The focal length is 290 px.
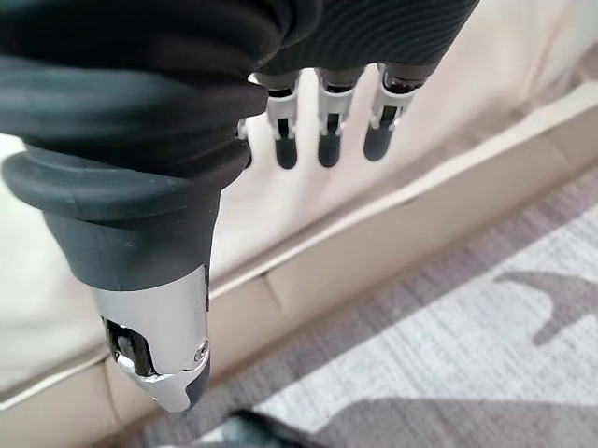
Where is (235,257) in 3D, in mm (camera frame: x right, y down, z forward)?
(-62, 23, 365)

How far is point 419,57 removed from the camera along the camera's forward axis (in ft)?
0.34

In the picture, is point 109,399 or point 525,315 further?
point 525,315

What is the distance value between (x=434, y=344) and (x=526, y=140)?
0.40 metres

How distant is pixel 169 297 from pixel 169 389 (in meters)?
0.04

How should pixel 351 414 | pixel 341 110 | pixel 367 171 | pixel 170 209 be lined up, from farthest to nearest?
1. pixel 351 414
2. pixel 367 171
3. pixel 341 110
4. pixel 170 209

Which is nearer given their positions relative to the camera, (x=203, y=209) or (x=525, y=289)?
(x=203, y=209)

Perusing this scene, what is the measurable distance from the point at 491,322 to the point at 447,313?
84mm

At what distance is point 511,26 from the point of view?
1.169 feet

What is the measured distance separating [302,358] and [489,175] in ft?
1.51

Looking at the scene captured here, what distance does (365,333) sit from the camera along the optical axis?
60.8 centimetres

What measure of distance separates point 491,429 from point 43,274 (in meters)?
0.70

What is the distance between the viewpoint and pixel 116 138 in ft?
0.16

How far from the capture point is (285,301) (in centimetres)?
40.6

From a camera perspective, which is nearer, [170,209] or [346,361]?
[170,209]

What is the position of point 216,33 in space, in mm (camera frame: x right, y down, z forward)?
(-12, -36, 51)

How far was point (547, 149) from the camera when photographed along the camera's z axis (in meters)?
0.49

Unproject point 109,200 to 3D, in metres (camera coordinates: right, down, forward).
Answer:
(-0.032, -0.007, 0.054)

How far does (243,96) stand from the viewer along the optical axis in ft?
0.21

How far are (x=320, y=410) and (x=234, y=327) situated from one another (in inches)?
11.20

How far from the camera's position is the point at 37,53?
0.139 feet

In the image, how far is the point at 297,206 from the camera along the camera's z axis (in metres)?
0.36

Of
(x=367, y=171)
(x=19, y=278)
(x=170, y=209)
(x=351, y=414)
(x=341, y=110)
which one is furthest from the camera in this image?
(x=351, y=414)
